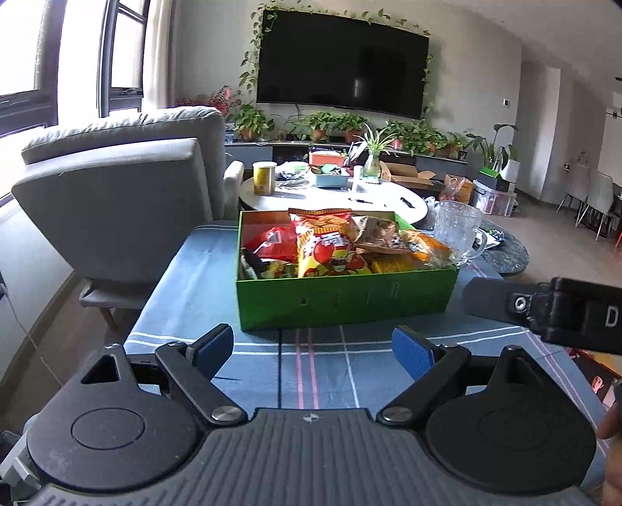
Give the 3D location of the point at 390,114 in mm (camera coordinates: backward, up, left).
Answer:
(-2419, 1382, -755)

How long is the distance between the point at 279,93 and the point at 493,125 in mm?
2392

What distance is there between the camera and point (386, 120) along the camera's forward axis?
2461mm

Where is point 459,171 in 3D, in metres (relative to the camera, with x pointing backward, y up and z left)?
(-2.540, 0.904, -1.492)

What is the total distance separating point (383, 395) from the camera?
0.814 ft

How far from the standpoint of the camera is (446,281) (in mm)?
335

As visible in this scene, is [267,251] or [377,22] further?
[377,22]

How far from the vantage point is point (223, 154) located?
2.214 ft

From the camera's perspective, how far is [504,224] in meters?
2.270

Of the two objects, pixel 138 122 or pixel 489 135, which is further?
pixel 489 135

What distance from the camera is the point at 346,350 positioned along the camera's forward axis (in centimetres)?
29.8

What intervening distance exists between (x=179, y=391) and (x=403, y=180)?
2.379 meters

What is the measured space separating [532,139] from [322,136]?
3.052m

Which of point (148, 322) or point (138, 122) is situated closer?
point (148, 322)

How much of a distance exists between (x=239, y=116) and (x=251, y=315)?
7.505ft

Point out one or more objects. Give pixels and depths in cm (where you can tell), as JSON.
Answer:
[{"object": "white coffee table", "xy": [331, 195], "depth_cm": 107.1}, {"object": "grey armchair", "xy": [128, 195], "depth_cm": 53.3}, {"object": "green box", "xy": [342, 298], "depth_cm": 31.5}, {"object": "clear glass mug", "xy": [459, 234]}, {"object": "orange pack", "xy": [426, 249], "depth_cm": 33.8}]

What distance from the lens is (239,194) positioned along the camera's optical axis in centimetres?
103.1

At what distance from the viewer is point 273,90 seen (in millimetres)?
2181
